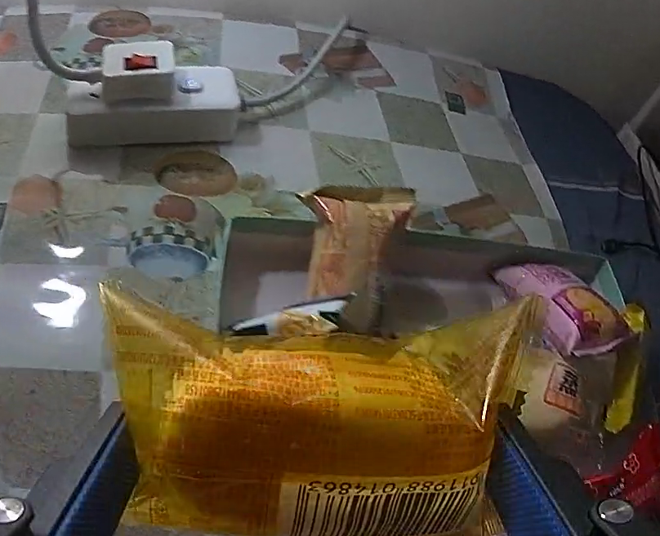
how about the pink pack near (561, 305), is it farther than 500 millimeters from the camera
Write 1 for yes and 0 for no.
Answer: 0
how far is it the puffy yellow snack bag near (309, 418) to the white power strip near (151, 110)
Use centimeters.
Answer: My estimate is 25 centimeters.
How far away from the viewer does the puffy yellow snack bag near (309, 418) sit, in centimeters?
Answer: It's 9 centimeters away.
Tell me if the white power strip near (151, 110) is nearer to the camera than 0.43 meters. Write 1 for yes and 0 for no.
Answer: 1
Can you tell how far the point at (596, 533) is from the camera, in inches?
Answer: That's 3 inches.
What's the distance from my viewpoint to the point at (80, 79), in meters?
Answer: It's 0.27 meters away.
